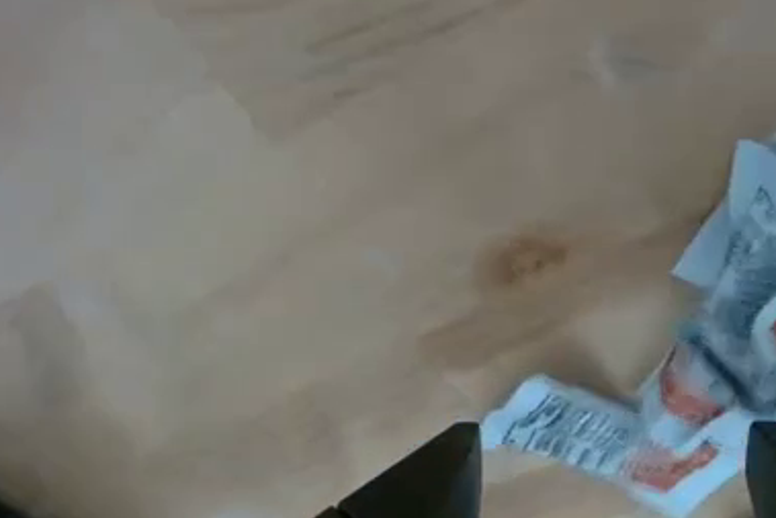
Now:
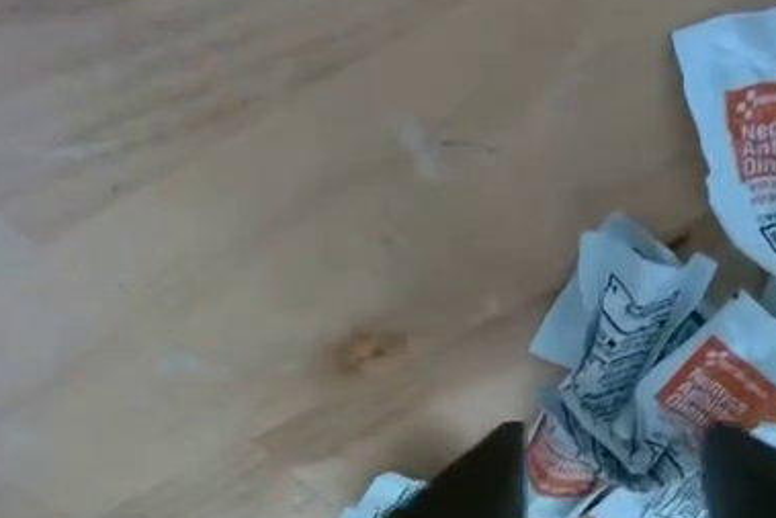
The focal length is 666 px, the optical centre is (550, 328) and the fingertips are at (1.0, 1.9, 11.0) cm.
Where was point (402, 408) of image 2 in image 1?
[553, 320]
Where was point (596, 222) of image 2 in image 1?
[752, 141]
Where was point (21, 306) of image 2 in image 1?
[247, 199]
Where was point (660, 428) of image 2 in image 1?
out of view
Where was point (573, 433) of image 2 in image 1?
[701, 357]
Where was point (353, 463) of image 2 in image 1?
[498, 372]
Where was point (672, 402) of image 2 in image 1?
out of view
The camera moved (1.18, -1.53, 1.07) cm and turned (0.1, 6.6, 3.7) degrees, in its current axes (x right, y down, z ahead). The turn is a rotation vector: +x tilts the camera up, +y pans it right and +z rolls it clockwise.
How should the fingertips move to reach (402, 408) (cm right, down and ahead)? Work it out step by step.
Same point in image 1: (553, 320)
Lens distortion: small
Corrected for the turn = (553, 320) rotated by (-0.1, -6.6, -3.7) degrees = (476, 323)
Shift in y = 323 − 408 = -85 px
Pixels from centre = 323 − 328 = -5 px
Depth = (focal length × move down − pixels from centre × move ahead) ÷ shift = (666 × (-1.53) − (-5) × 1.07) ÷ (-85) = (-1018.98 − (-5.35)) ÷ (-85) = -1013.63 ÷ (-85) = 11.9 cm
Right of the camera = (x − centre x) × depth ÷ focal length = (402 − 550) × 11.9 ÷ 666 = -2.6 cm
Down from the camera = (y − centre y) × depth ÷ focal length = (408 − 328) × 11.9 ÷ 666 = 1.4 cm
From the fingertips = (right, down, depth) − fingertips = (-2.6, 1.4, 11.9) − (1.0, 1.9, 11.0) = (-3.6, -0.5, 0.9) cm
Would closing now pinch that exact spot? maybe
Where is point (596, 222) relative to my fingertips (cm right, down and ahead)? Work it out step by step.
Same point in image 1: (752, 141)
Lens distortion: small
Corrected for the turn = (752, 141) rotated by (-0.1, -6.6, -3.7) degrees = (659, 137)
Shift in y = 137 − 222 = -85 px
Pixels from centre = 137 − 328 = -191 px
Depth = (focal length × move down − pixels from centre × move ahead) ÷ shift = (666 × (-1.53) − (-191) × 1.07) ÷ (-85) = (-1018.98 − (-204.37)) ÷ (-85) = -814.61 ÷ (-85) = 9.6 cm
Right of the camera = (x − centre x) × depth ÷ focal length = (596 − 550) × 9.6 ÷ 666 = 0.7 cm
Down from the camera = (y − centre y) × depth ÷ focal length = (222 − 328) × 9.6 ÷ 666 = -1.5 cm
From the fingertips = (right, down, depth) − fingertips = (0.7, -1.5, 9.6) − (1.0, 1.9, 11.0) = (-0.3, -3.4, -1.4) cm
Would closing now pinch that exact spot? no
